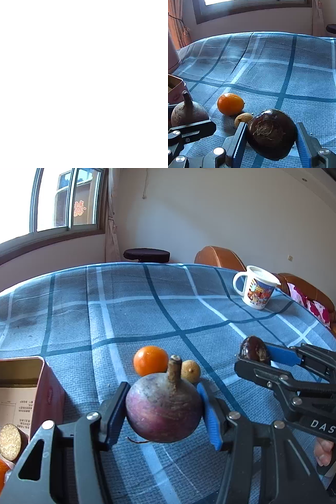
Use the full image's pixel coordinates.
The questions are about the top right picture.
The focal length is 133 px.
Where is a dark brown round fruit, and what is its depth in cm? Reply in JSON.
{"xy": [272, 134], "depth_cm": 10.0}
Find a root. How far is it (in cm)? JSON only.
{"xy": [189, 113], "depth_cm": 12.3}
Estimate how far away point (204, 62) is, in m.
0.366
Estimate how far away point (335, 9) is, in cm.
179.7
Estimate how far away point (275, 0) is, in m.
1.464
